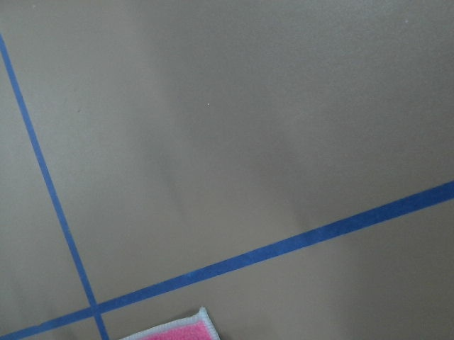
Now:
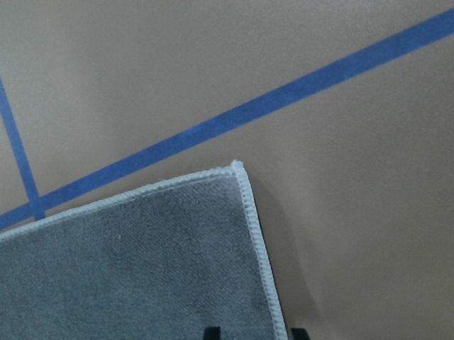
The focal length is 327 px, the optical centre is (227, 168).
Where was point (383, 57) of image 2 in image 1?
[299, 245]
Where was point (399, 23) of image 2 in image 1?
[307, 226]
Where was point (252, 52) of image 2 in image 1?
[224, 230]
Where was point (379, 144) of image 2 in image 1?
[301, 297]
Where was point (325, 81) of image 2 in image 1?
[267, 254]
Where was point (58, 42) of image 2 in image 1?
[104, 205]
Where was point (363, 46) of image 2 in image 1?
[287, 236]
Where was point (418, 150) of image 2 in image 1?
[323, 303]
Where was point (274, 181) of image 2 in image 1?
[242, 312]
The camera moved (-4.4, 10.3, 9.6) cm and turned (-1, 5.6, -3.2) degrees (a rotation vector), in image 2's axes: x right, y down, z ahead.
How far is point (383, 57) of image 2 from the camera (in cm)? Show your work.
In image 1: (299, 245)
Lens distortion: small
Corrected for the turn = (299, 245) rotated by (1, -5.6, 3.2) degrees = (262, 241)
Shift in y = 241 − 57 = 184 px
Pixels from centre = 241 − 168 = 73 px
Depth = (focal length × move down − pixels from centre × move ahead) / shift = (327 × 10.3 − 73 × 9.6) / 184 = (3368.1 − 700.8) / 184 = 2667.3 / 184 = 14.5 cm
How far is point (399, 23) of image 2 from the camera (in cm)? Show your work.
In image 1: (307, 226)
Lens distortion: small
Corrected for the turn = (307, 226) rotated by (1, -5.6, 3.2) degrees = (271, 223)
Shift in y = 223 − 23 = 200 px
Pixels from centre = 223 − 168 = 55 px
Depth = (focal length × move down − pixels from centre × move ahead) / shift = (327 × 10.3 − 55 × 9.6) / 200 = (3368.1 − 528) / 200 = 2840.1 / 200 = 14.2 cm
